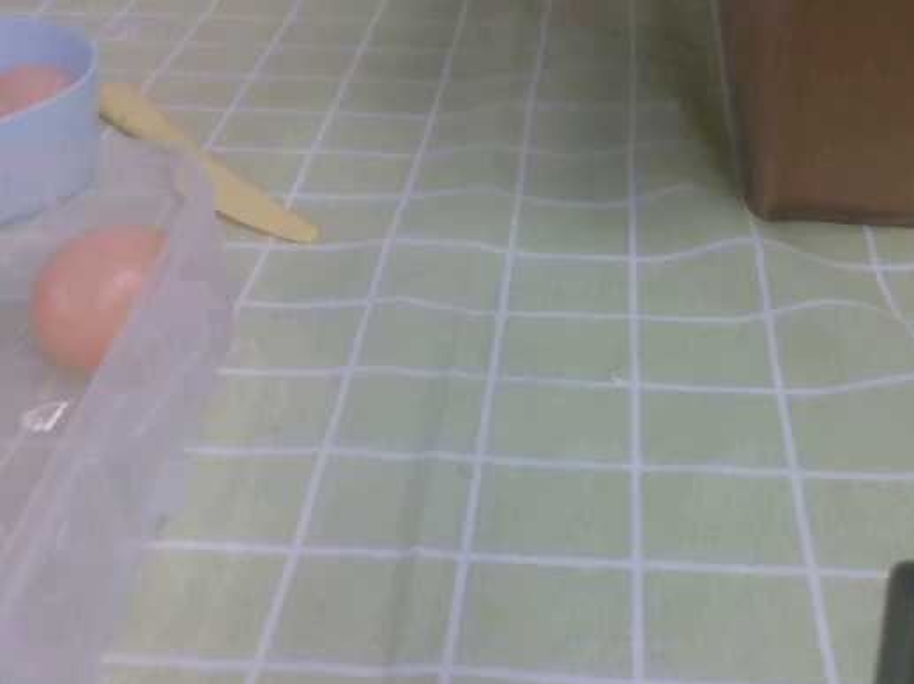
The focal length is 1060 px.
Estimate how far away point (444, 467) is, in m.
0.32
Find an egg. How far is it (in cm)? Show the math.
Position in the image: (92, 281)
Edge pixels: (49, 355), (123, 225)
Size in pixels = √((123 − 49)² + (355 − 225)²) = 150 px
Actual size ≈ 4.9 cm
Distance = focal length × actual size ÷ size in pixels = 1060 × 4.9 ÷ 150 = 34.6 cm
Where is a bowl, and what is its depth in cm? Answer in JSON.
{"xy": [48, 140], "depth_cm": 41.1}
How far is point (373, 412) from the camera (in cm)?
33.9
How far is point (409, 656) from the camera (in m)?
0.27
